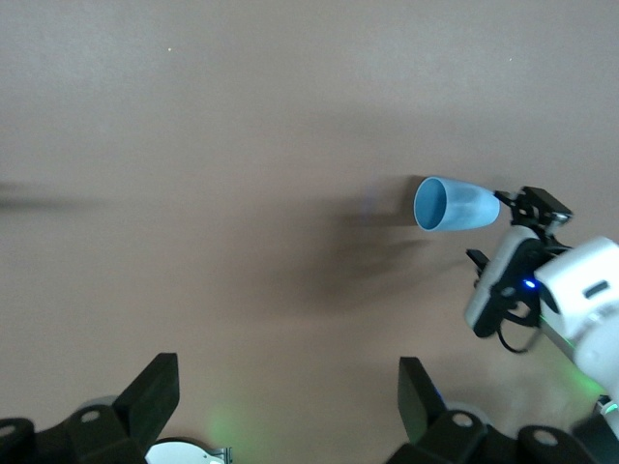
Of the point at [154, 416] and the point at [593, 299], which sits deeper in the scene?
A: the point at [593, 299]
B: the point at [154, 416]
A
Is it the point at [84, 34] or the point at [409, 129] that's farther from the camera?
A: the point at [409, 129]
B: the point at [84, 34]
A
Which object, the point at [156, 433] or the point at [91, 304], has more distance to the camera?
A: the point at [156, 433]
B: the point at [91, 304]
B
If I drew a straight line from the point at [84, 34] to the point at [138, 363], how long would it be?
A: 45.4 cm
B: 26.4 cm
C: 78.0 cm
A
